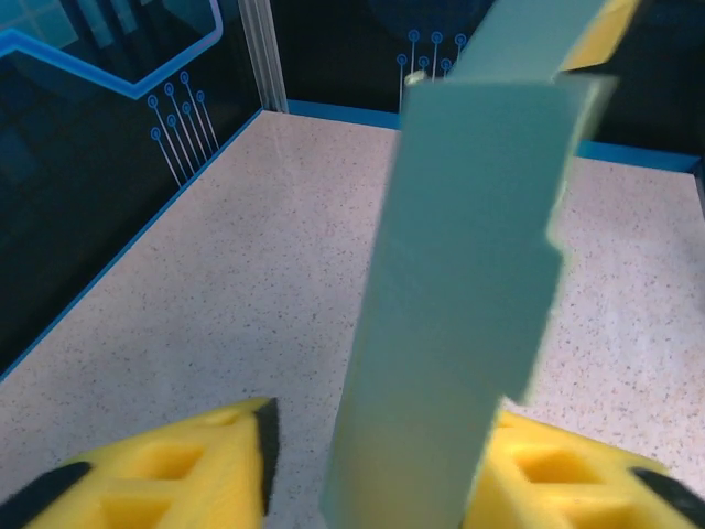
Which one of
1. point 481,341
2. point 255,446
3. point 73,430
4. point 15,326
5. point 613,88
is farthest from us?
point 613,88

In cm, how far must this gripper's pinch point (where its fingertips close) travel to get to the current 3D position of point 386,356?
3.0

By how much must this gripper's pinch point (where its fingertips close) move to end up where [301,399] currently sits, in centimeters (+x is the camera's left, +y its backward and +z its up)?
(5.1, -32.5, -9.8)

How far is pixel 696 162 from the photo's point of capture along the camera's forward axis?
25.00 inches

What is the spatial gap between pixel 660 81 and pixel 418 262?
2.356 feet

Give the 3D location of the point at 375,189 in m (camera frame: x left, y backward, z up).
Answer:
(-0.033, -0.626, 0.109)

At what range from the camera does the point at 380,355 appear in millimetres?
72

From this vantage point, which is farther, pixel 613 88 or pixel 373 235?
pixel 613 88

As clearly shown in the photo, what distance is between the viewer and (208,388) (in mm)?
431

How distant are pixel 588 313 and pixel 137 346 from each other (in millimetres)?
494

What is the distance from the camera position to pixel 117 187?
56.3 centimetres

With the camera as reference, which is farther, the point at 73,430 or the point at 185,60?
the point at 185,60

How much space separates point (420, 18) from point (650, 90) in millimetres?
348

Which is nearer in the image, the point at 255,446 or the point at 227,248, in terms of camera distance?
the point at 255,446

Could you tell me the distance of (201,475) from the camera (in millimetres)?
61

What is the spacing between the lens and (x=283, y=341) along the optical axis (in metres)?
0.46

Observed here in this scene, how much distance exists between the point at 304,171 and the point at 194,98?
0.667ft

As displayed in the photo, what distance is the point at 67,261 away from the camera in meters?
0.52

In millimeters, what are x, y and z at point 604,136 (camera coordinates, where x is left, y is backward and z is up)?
(-396, -668, 201)

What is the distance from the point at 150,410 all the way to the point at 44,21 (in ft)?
1.35

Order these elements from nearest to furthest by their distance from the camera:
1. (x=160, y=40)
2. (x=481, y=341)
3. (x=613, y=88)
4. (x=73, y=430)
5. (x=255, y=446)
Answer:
(x=481, y=341)
(x=255, y=446)
(x=73, y=430)
(x=160, y=40)
(x=613, y=88)

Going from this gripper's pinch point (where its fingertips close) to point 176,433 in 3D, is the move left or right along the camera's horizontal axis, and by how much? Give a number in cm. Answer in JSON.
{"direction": "left", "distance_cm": 3.1}

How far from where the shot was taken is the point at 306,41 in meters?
0.74

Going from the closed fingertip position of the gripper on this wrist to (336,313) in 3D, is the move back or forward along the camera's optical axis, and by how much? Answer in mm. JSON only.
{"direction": "forward", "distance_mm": 390}

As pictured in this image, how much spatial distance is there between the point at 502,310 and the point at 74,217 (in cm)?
58.7

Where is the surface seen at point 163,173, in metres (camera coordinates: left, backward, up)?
(0.281, -0.634, 0.134)

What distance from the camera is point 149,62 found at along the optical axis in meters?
0.56
